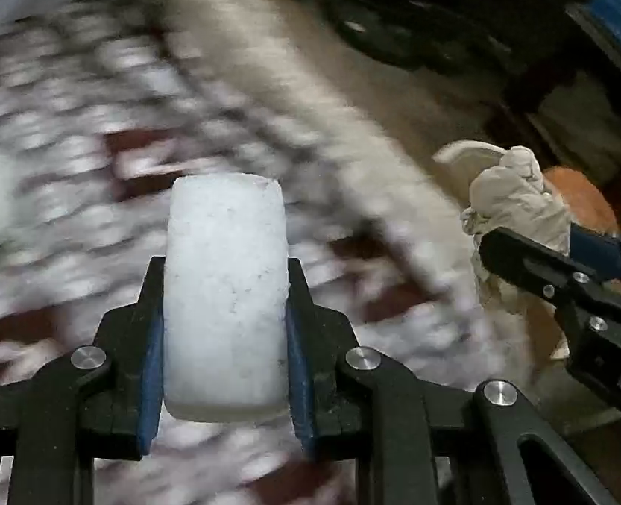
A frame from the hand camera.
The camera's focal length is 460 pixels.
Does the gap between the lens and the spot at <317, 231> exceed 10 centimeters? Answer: Yes
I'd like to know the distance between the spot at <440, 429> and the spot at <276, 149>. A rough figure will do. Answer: 22 centimeters
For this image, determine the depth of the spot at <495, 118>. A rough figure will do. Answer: 115 centimeters
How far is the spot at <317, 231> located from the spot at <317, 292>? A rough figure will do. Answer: 4 centimeters
